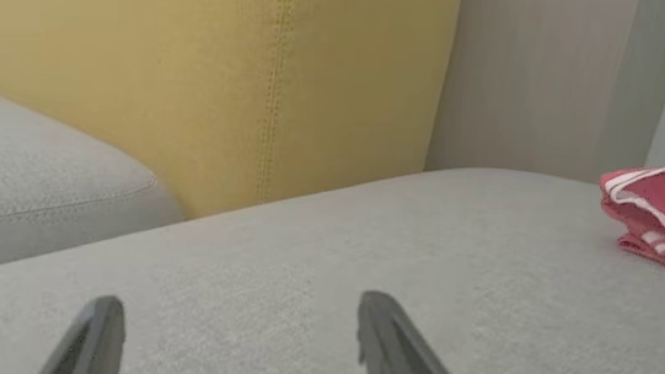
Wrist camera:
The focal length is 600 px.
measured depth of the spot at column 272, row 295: 25cm
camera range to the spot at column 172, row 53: 60cm
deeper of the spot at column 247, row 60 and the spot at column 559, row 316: the spot at column 247, row 60
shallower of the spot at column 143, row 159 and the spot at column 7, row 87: the spot at column 143, row 159
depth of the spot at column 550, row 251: 35cm
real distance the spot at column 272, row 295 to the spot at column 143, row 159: 44cm
